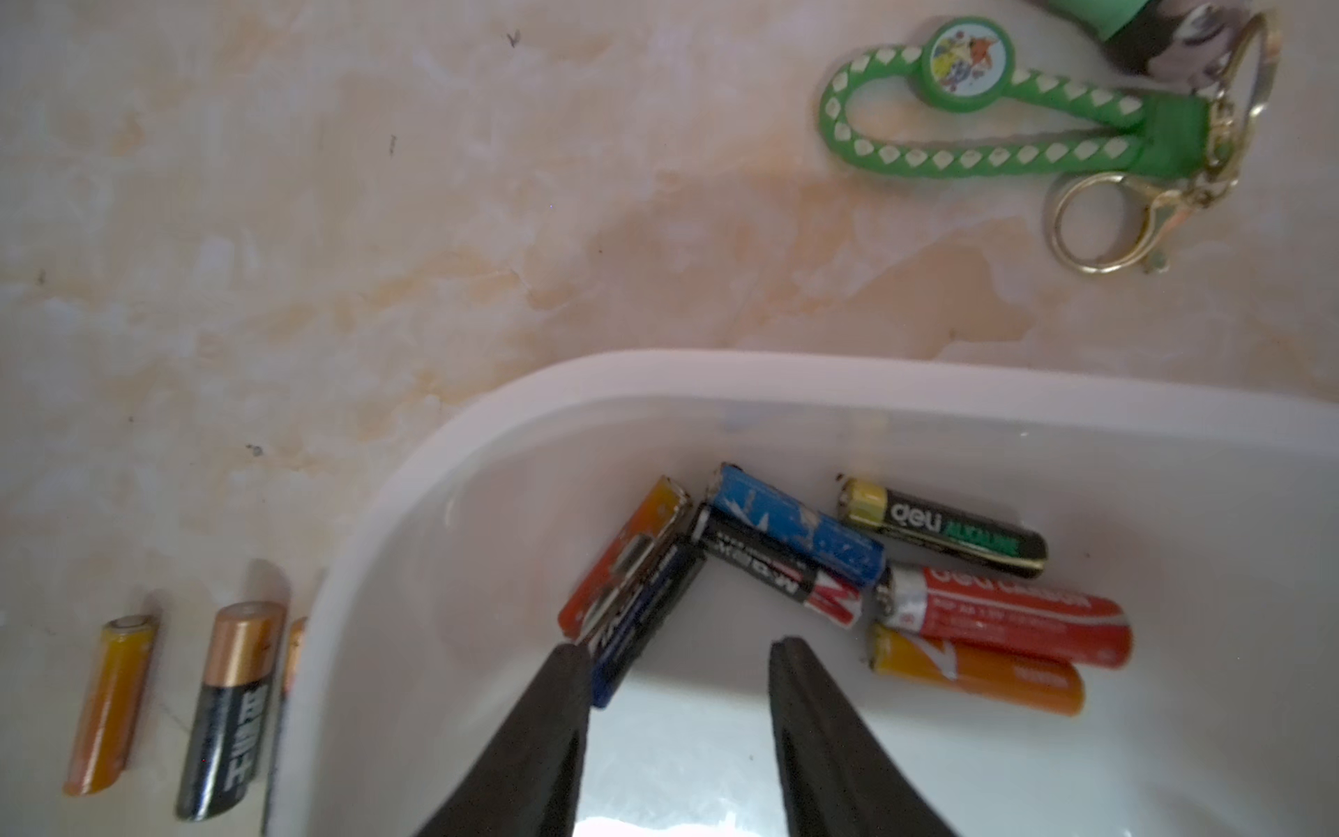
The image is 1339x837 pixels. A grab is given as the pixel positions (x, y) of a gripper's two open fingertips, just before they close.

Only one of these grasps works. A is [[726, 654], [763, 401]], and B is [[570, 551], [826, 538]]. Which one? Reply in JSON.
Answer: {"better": "A", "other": "finger_hits_object"}

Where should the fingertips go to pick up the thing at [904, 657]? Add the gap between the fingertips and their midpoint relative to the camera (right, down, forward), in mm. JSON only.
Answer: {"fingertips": [[794, 684], [897, 416]], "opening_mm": 66, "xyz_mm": [43, 31, 116]}

